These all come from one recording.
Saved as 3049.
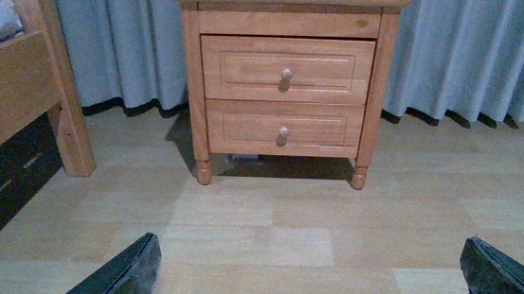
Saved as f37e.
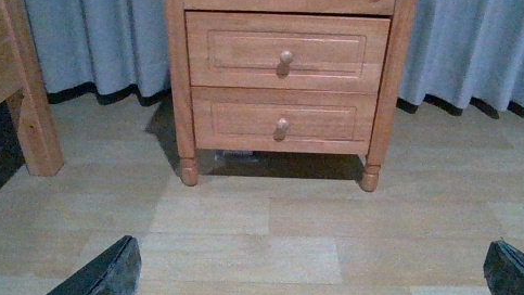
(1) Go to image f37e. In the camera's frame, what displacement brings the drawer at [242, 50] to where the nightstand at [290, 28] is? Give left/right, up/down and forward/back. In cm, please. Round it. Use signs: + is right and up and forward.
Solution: (9, 3, -2)
